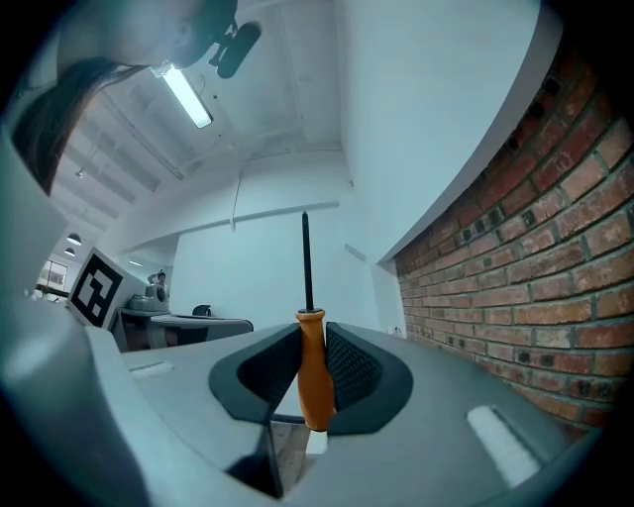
Input: What depth would a depth sensor at the camera report for pixel (307, 178) in m?
Output: 1.67 metres.
Input: What depth would a depth sensor at the camera report for the screwdriver @ (314, 371) in m?
Output: 0.10 metres.
Input: What depth would a depth sensor at the camera report for pixel (238, 141) in m?
Output: 1.76 metres.
Input: What depth would a depth sensor at the camera report for pixel (343, 121) in m?
Output: 1.40 metres.
Input: What depth would a depth sensor at the camera report for pixel (357, 232) in m?
Output: 1.29 metres.
Input: What depth would a depth sensor at the camera report for pixel (325, 242) in m?
Output: 1.42 metres.
Input: Range to pixel (335, 225) in m?
Output: 1.47 metres.
Input: Estimate the distance between the camera and pixel (246, 217). Give it in m.
Output: 1.62 metres.
